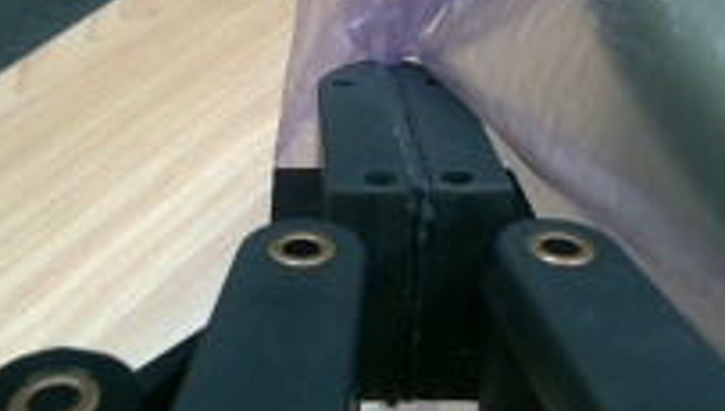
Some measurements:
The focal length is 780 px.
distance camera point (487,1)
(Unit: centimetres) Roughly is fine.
11 cm
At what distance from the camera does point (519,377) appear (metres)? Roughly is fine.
0.08 m
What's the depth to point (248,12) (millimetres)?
364 mm
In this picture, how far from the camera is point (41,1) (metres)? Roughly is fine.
1.35 m
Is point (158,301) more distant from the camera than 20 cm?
Yes
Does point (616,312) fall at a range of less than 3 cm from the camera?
No
